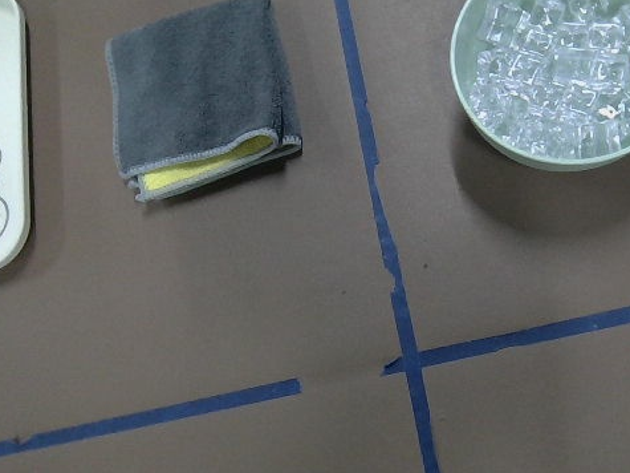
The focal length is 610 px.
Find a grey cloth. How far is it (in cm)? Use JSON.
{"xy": [200, 83], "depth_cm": 41.6}
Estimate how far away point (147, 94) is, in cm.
42.1
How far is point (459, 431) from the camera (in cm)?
36.8
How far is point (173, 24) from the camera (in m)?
0.429
